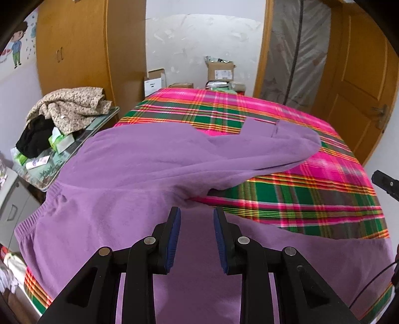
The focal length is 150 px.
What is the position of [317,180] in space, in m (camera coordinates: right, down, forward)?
(0.241, 0.018, 0.242)

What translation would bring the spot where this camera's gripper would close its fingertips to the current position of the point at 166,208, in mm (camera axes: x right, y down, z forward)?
(-38, 9, 47)

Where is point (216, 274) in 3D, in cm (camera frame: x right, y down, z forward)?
(1.8, 10.9, 13.6)

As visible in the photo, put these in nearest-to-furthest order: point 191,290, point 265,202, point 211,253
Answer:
point 191,290 < point 211,253 < point 265,202

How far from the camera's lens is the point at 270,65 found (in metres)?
1.16

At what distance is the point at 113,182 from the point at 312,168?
1.233ft

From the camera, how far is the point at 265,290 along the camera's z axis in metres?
0.04

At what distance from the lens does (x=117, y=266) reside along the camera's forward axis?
0.06m

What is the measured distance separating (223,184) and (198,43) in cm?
125.7

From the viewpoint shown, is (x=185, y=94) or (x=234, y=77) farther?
(x=234, y=77)

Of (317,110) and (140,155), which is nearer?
(140,155)

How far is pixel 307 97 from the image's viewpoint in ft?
4.23

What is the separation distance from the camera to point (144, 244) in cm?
7.3

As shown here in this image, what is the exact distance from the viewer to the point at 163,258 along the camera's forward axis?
68 mm

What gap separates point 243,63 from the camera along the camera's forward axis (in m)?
1.00

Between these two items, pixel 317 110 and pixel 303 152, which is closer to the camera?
pixel 303 152

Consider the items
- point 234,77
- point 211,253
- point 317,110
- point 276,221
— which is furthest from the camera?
point 317,110

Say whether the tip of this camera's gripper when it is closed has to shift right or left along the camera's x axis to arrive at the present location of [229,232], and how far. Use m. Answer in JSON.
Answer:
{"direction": "right", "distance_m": 0.019}

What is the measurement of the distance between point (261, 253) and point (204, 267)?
0.10m

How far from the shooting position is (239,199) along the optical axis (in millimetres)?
210

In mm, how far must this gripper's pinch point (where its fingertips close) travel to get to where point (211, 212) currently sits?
54

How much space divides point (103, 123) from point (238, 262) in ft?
2.56

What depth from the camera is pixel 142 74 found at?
3.462ft

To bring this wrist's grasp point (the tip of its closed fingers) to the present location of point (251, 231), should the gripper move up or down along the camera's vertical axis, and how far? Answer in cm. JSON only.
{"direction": "down", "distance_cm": 3.6}

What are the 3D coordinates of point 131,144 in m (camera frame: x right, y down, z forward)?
(-0.124, -0.049, 0.264)

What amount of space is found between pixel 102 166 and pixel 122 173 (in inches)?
1.77

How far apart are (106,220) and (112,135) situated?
0.19m
